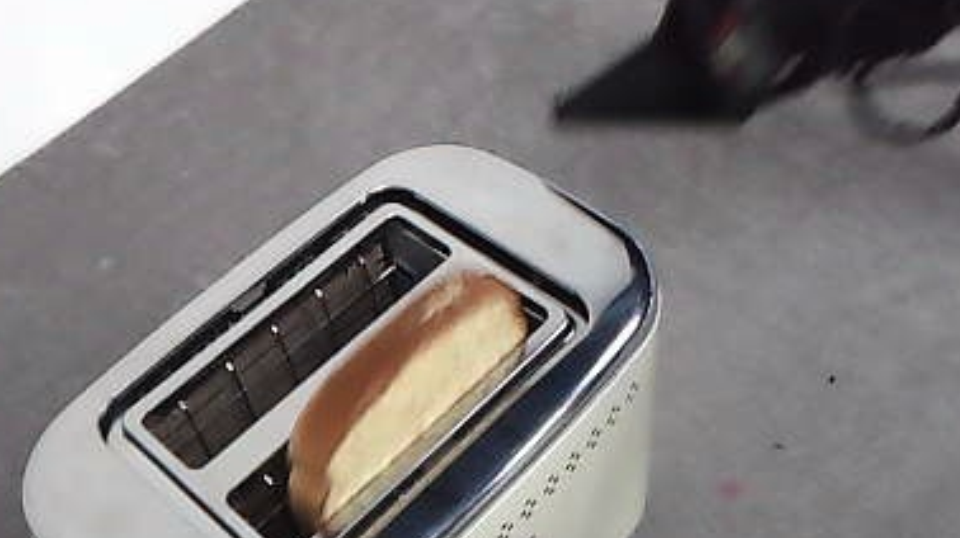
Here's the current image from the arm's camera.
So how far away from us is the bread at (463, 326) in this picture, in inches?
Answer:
16.5 in
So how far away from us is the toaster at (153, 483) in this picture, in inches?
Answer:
16.8 in
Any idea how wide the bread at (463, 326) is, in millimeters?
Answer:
39 mm
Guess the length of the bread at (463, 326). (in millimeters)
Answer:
111 mm
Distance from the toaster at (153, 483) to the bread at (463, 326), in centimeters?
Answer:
12.9 cm
